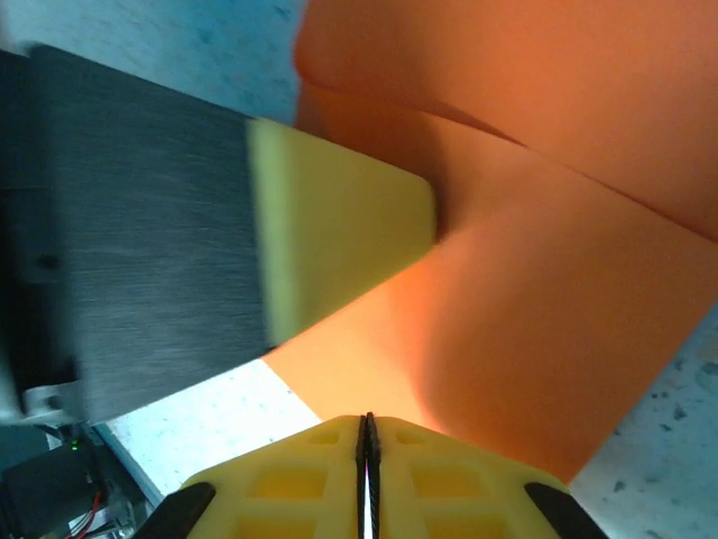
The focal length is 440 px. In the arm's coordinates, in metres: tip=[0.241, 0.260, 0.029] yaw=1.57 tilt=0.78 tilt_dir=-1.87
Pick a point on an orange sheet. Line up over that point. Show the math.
Orange sheet: pixel (564, 283)
Going straight down, the gripper lands at: (424, 399)
Gap right in the image: about 0.030 m
Gap up in the image: about 0.036 m
Image right, in the arm's axes = (cos(yaw), sin(yaw)) = (cos(1.57), sin(1.57)) = (0.001, 1.000)
Image up, in the arm's axes = (-sin(yaw), cos(yaw)) = (-1.000, 0.001)
Move = gap right * image right + gap up * image up = 0.030 * (0.001, 1.000) + 0.036 * (-1.000, 0.001) = (-0.036, 0.030) m
Target = tip + move = (0.241, 0.260) + (-0.036, 0.030) = (0.205, 0.290) m
Length of the move = sqrt((-0.036)^2 + 0.030^2) = 0.047 m
Lined up before moving (within 0.02 m)? 0.047 >= 0.02, so no
